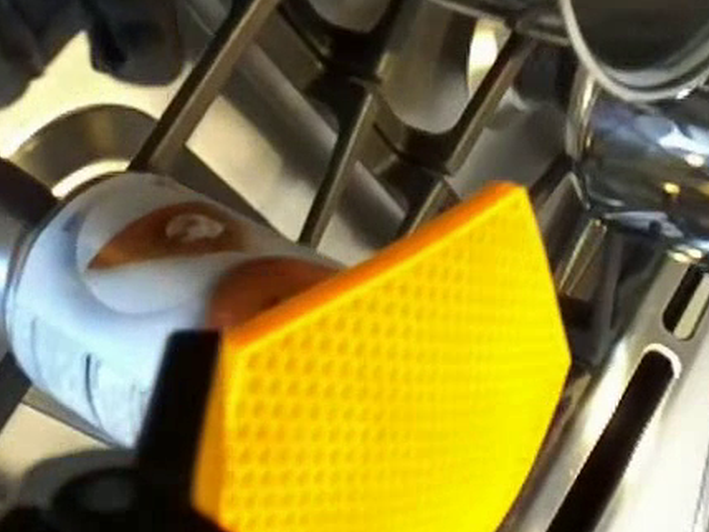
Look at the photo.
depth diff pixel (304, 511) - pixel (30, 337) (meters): -0.059
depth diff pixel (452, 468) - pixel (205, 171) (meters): -0.077
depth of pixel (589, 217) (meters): 0.605
